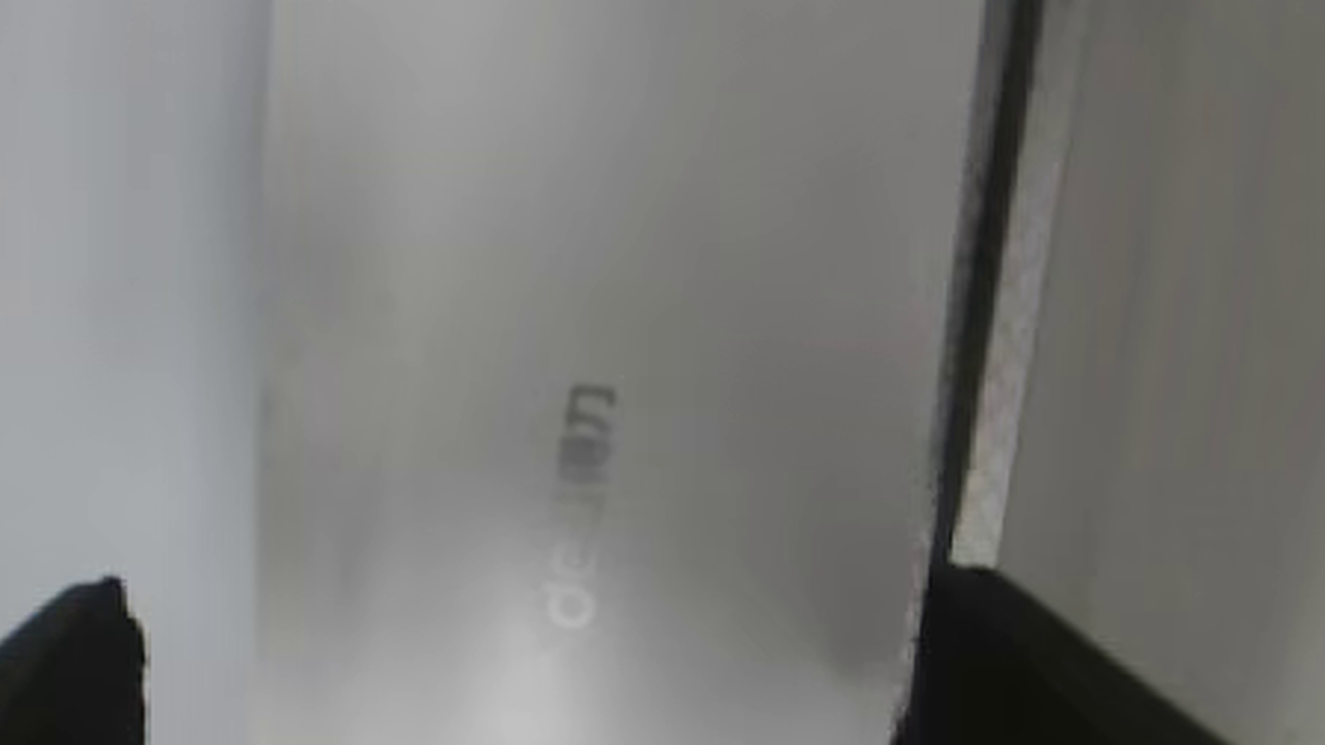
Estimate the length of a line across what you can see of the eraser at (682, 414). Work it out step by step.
Actual size ~ 6.3 cm
Endpoints: (262, 384), (934, 432)
Size in the image = sqrt((934 - 262)**2 + (432 - 384)**2) = 674 px
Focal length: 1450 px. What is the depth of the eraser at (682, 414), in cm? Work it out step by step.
Distance = focal length * actual size / size in the image = 1450 * 6.3 / 674 = 13.6 cm
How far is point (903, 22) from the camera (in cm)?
12.8
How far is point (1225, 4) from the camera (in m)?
0.16
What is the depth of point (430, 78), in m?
0.13
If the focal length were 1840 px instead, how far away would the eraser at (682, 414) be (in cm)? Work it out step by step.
Distance = focal length * actual size / size in the image = 1840 * 6.3 / 674 = 17.2 cm
